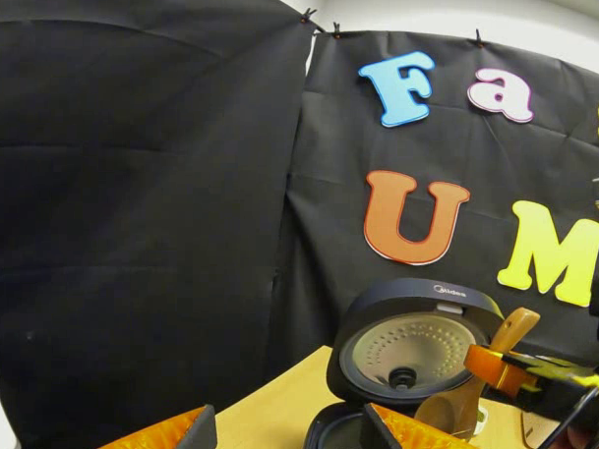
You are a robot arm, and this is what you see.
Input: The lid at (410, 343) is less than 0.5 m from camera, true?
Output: yes
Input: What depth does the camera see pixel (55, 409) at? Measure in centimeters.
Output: 49.4 cm
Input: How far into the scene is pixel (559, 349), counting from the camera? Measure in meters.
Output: 0.646 m
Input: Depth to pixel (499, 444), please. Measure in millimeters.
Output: 410 mm
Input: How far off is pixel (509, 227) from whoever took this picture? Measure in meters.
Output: 0.785 m
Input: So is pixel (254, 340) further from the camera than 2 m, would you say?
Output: no
